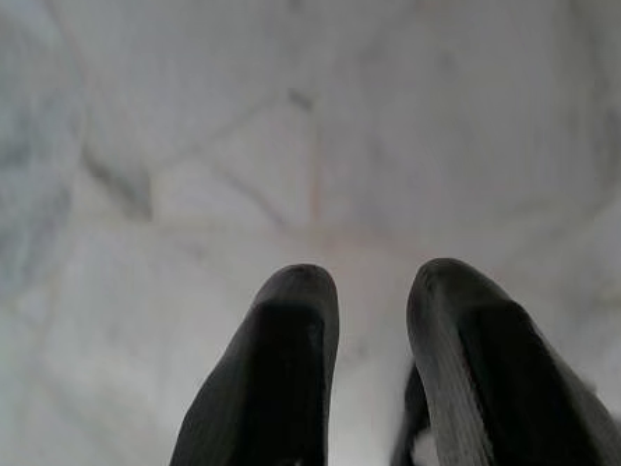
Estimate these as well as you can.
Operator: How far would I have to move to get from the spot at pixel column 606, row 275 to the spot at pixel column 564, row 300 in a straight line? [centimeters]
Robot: approximately 5.9 cm
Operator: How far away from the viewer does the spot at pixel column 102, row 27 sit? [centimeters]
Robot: approximately 81.2 cm
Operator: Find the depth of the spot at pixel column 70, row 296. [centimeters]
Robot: approximately 72.7 cm
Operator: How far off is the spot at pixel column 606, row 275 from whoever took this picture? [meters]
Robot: approximately 0.664 m
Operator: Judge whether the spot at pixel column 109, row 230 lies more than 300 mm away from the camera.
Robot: yes
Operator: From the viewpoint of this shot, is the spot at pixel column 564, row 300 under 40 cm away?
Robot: no
